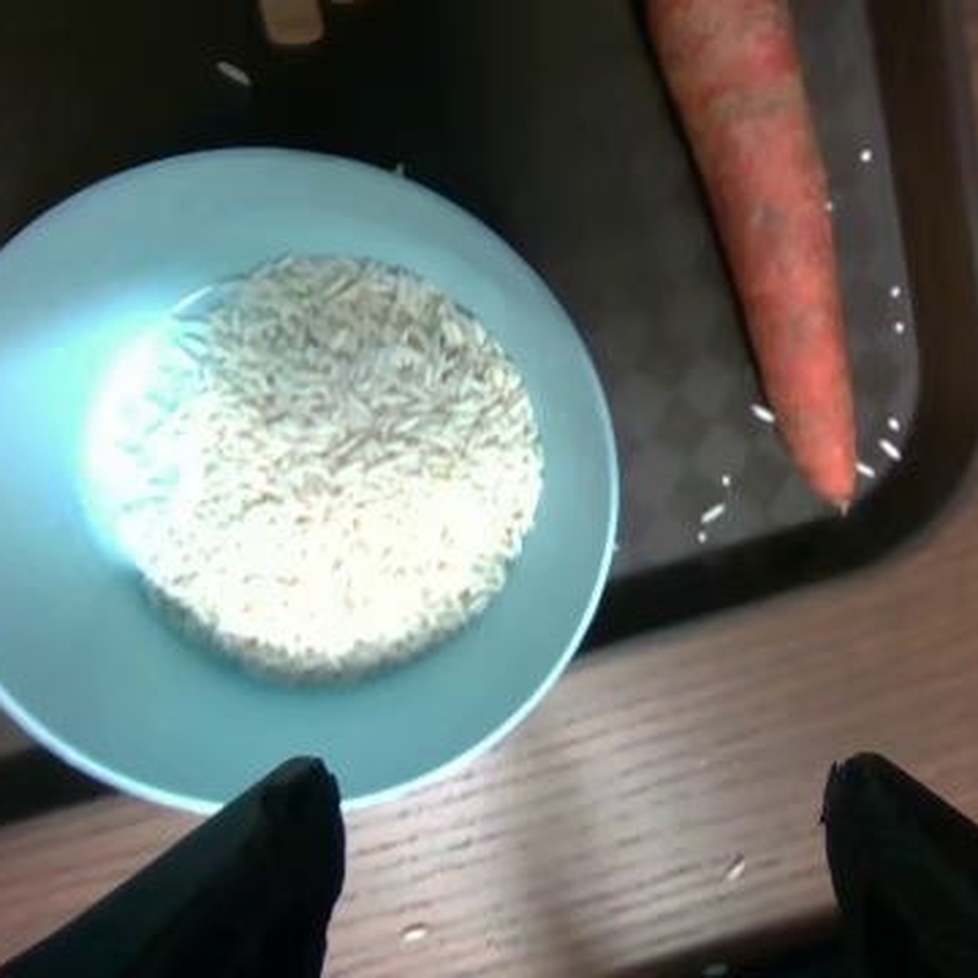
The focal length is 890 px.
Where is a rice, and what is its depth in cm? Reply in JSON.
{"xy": [327, 525], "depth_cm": 18.7}
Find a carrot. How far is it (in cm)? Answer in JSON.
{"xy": [791, 270], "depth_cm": 19.0}
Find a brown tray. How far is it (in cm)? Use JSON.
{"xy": [482, 93], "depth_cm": 19.1}
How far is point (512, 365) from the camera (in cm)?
18.9
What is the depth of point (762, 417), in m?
0.217
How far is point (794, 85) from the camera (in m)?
0.180
